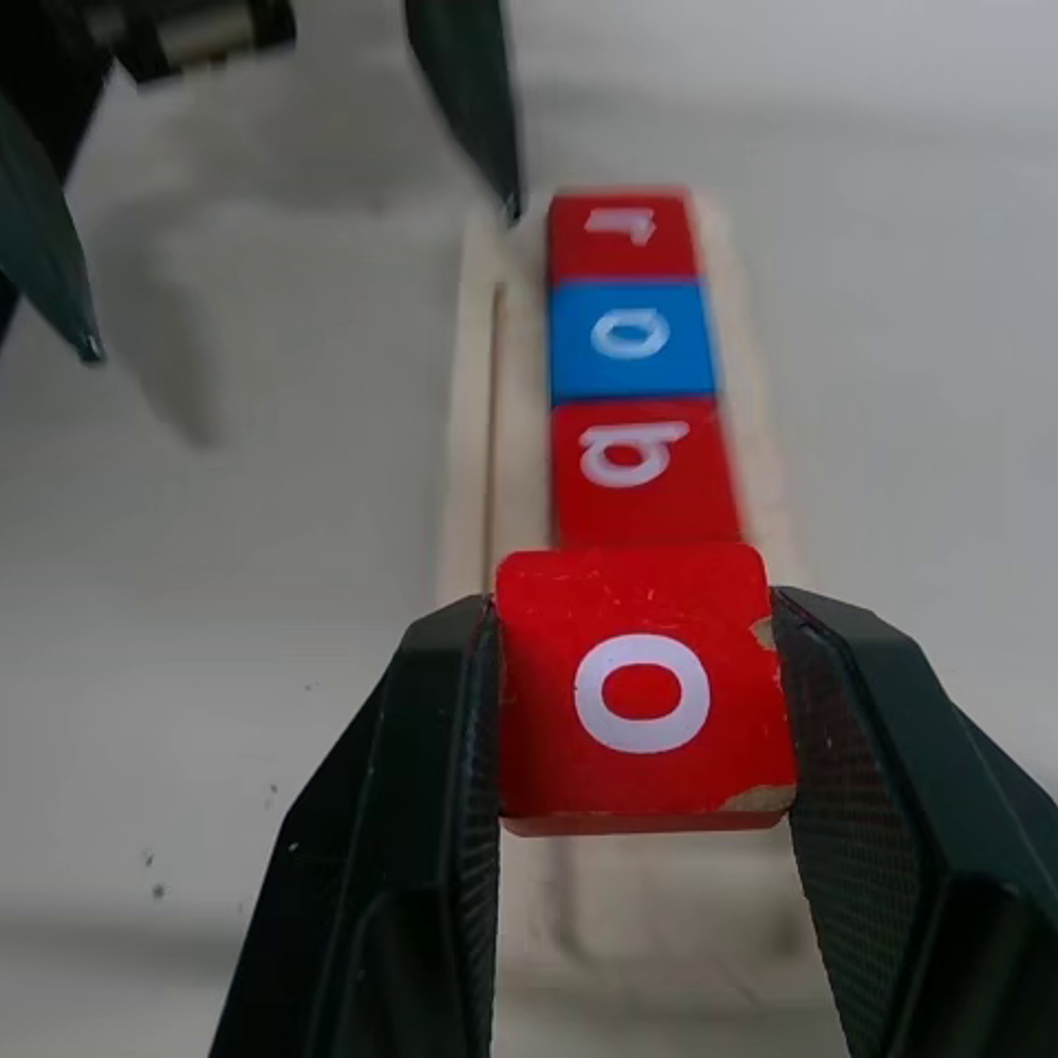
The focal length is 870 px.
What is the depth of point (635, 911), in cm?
11.7
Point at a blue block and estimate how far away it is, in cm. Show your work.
Position in the image: (627, 340)
Endpoints: (549, 344), (710, 334)
Apparent size = √((710 − 549)² + (344 − 334)²) = 161 px
Real size ≈ 3.1 cm
Depth = focal length × real size / apparent size = 870 × 3.1 / 161 = 16.8 cm
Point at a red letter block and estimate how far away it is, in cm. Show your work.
Position in the image: (644, 721)
Endpoints: (638, 550), (650, 829)
Apparent size = √((650 − 638)² + (829 − 550)²) = 279 px
Real size ≈ 3.0 cm
Depth = focal length × real size / apparent size = 870 × 3.0 / 279 = 9.4 cm
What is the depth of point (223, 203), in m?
0.206
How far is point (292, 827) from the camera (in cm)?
6.5
